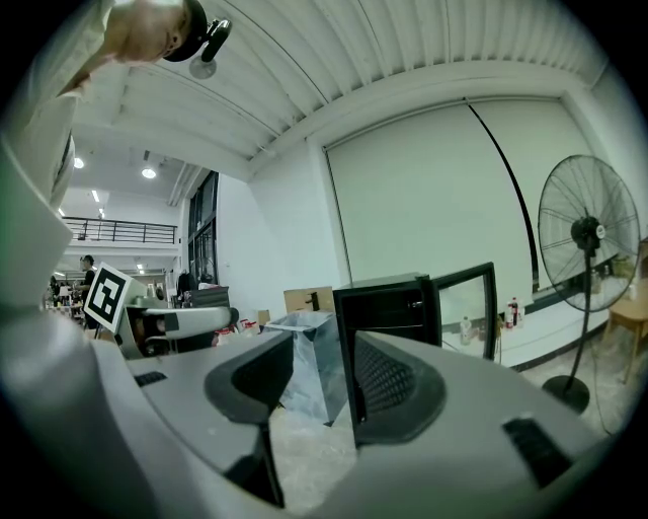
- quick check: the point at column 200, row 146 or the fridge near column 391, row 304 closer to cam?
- the fridge near column 391, row 304
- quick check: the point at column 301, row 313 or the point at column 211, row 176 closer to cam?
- the point at column 301, row 313
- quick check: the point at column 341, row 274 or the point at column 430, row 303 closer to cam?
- the point at column 430, row 303
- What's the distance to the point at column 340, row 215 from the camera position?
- 1.52 m
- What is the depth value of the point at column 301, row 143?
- 1.57 m
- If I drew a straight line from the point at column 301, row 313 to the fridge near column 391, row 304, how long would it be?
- 0.95 m
